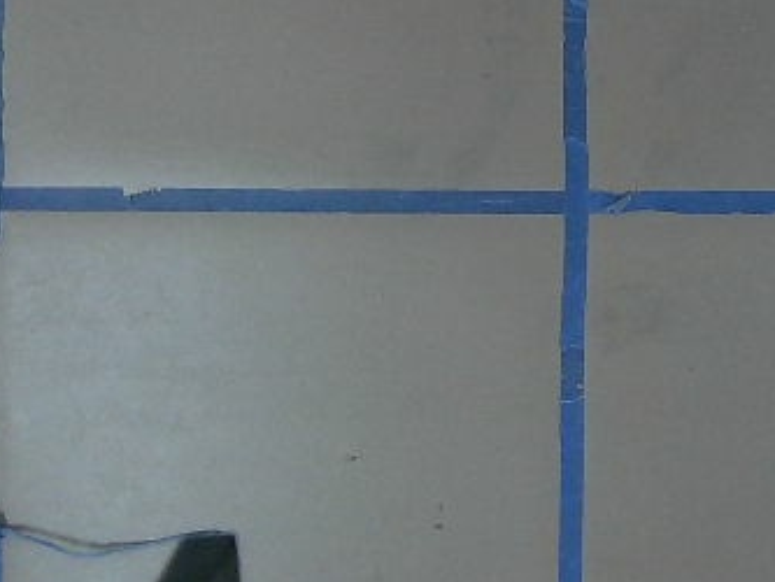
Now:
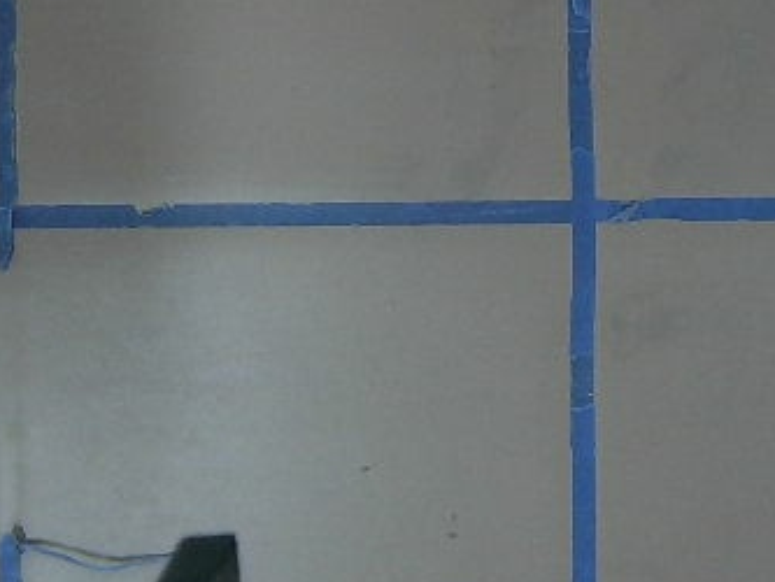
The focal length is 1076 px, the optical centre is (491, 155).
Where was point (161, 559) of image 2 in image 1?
[148, 549]
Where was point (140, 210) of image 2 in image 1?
[128, 194]
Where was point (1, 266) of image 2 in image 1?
out of view
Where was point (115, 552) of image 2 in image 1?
[97, 539]
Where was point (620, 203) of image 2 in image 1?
[613, 194]
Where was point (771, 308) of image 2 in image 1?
[763, 302]
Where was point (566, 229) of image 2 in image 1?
[558, 220]
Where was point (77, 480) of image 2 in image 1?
[60, 466]
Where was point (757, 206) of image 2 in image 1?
[751, 199]
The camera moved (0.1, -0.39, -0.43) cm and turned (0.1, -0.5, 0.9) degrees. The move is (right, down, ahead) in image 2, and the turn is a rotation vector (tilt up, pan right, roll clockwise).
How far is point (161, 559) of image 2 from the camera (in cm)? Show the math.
In image 1: (148, 549)
Lens distortion: small
With the camera's turn undone = (148, 549) rotated by (-0.1, 0.5, -0.9) degrees = (164, 555)
Disparity in y = 555 − 559 = -4 px, too small to triangulate
Depth ≈ 46.3 cm
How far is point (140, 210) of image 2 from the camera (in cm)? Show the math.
In image 1: (128, 194)
Lens distortion: small
With the camera's turn undone = (128, 194) rotated by (-0.1, 0.5, -0.9) degrees = (139, 201)
Disparity in y = 201 − 210 = -9 px, too small to triangulate
Depth ≈ 46.0 cm
